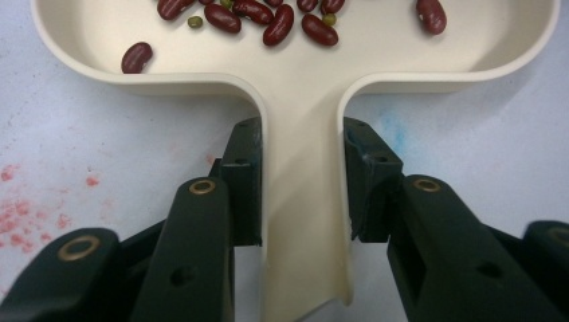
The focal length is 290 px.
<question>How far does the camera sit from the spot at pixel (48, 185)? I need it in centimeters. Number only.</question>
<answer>10.9</answer>
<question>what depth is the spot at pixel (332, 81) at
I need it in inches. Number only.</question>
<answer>4.1</answer>
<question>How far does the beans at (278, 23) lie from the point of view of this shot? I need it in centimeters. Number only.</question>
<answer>11.1</answer>
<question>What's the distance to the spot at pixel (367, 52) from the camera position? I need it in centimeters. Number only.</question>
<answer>10.8</answer>
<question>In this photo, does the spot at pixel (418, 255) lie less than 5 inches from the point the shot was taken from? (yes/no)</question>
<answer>Yes.</answer>
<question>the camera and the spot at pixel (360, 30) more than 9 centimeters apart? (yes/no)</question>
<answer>Yes.</answer>
